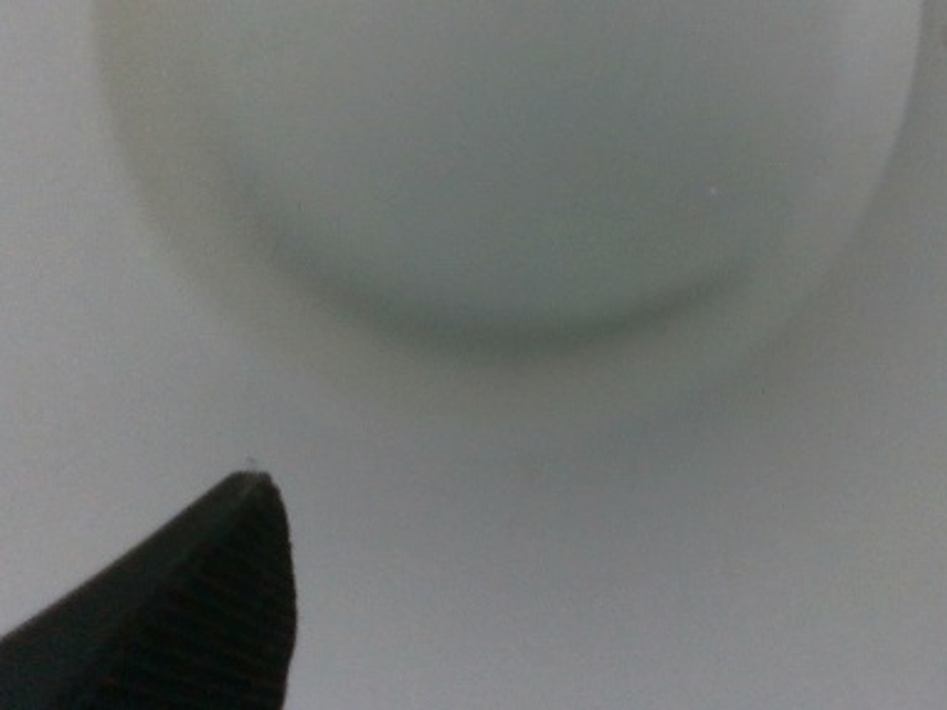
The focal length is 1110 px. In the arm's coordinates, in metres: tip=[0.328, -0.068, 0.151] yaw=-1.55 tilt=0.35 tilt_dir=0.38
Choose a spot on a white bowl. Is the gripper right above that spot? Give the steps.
White bowl: at (511, 57)
Spot straight below the gripper: (679, 384)
Error right in the picture ≈ -0.039 m
Error up in the picture ≈ 0.075 m
Picture right, in the arm's axes = (cos(yaw), sin(yaw)) = (cos(-1.55), sin(-1.55)) = (0.021, -1.000)
Picture up, in the arm's axes = (-sin(yaw), cos(yaw)) = (1.000, 0.021)
Move = error right · picture right + error up · picture up = -0.039 · (0.021, -1.000) + 0.075 · (1.000, 0.021) = (0.074, 0.041) m
New position = tip + move = (0.328, -0.068) + (0.074, 0.041) = (0.402, -0.027) m
Length of the move = √(0.074² + 0.041²) = 0.085 m
Lined up (within 0.02 m)? 0.085 ≥ 0.02, so no
